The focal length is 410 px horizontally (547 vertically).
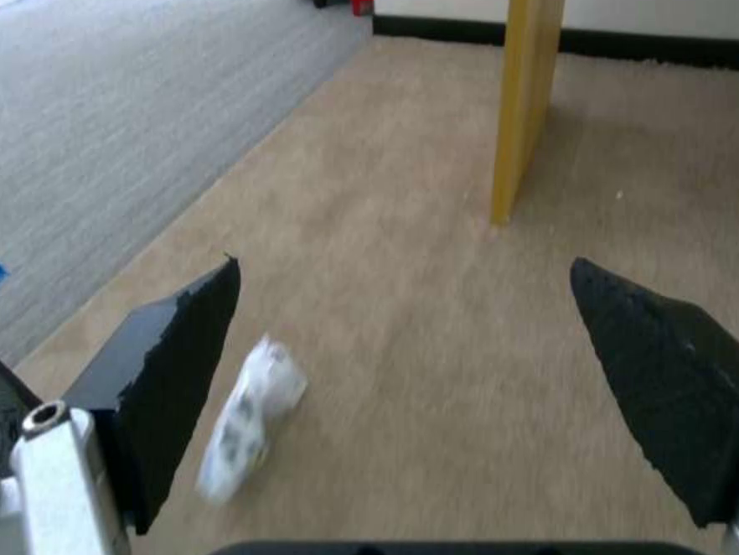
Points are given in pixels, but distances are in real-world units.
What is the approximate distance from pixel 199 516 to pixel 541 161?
2.290 ft

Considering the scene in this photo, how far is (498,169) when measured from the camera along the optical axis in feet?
2.035

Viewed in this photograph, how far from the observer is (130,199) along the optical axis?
0.834 metres

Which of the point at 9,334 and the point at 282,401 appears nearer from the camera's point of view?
the point at 282,401

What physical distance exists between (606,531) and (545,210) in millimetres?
398

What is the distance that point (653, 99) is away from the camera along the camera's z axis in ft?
2.808

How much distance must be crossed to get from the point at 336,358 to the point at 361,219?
0.780 ft

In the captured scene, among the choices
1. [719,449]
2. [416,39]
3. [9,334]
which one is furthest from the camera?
[416,39]

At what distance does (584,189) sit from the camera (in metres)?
0.692

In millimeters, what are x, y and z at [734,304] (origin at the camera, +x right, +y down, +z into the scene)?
(470, 26, 509)

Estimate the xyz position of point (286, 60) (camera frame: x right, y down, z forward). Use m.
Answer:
(-0.254, -0.500, 1.241)

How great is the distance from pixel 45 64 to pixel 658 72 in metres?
1.939

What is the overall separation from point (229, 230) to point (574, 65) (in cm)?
87.8

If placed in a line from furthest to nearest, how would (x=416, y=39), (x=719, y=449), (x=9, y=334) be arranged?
(x=416, y=39) → (x=9, y=334) → (x=719, y=449)

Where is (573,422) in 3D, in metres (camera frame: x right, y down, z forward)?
(0.224, 0.119, 0.440)

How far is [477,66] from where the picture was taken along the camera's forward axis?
105.8 cm

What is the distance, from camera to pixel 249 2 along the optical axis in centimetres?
172.6

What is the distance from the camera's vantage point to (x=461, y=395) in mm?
475

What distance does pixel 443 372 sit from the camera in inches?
19.58

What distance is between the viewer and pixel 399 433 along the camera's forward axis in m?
0.456

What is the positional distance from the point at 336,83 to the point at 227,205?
457mm

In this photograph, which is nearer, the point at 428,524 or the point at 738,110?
the point at 428,524

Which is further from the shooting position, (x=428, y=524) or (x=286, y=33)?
(x=286, y=33)
